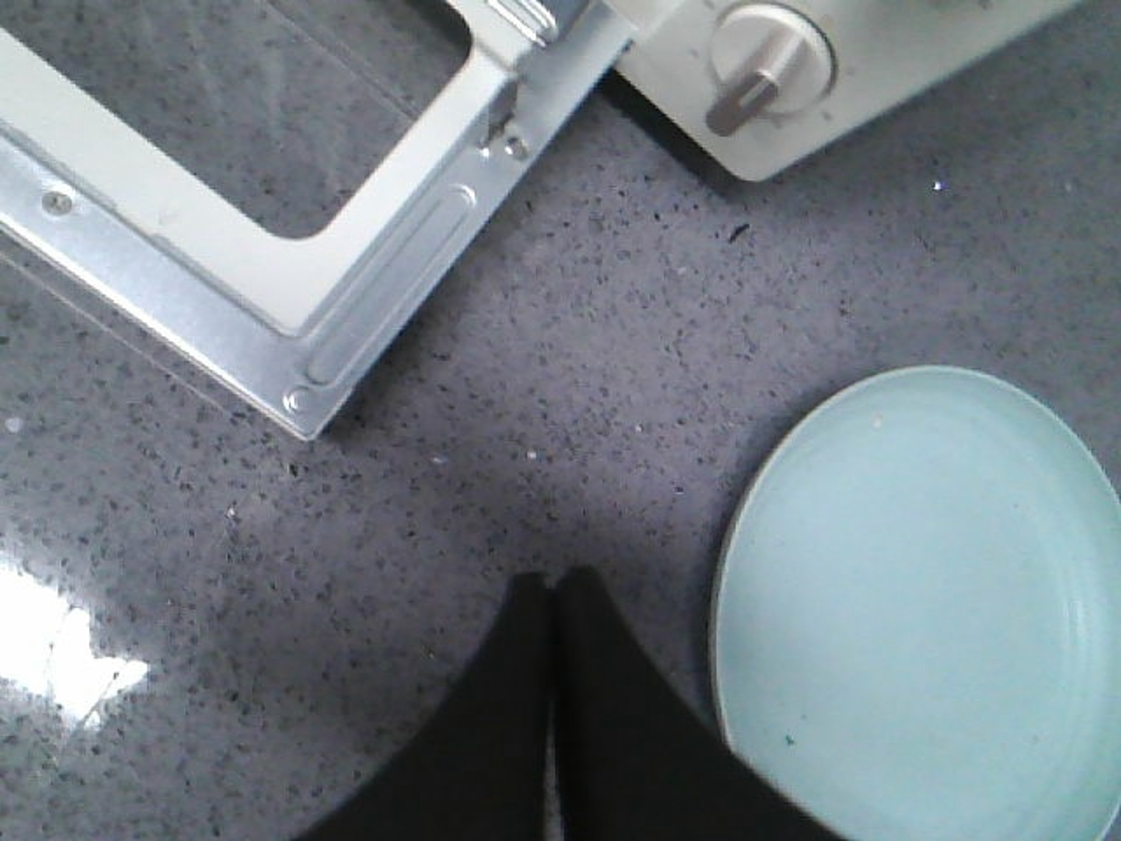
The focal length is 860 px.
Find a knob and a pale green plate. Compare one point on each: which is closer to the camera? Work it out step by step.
Knob: at (773, 60), depth: about 22.9 cm
Pale green plate: at (916, 612), depth: about 33.4 cm
Depths: 22.9 < 33.4
Closer to the camera: knob
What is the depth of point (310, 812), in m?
0.248
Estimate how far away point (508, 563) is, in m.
0.279
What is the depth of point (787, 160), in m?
0.276
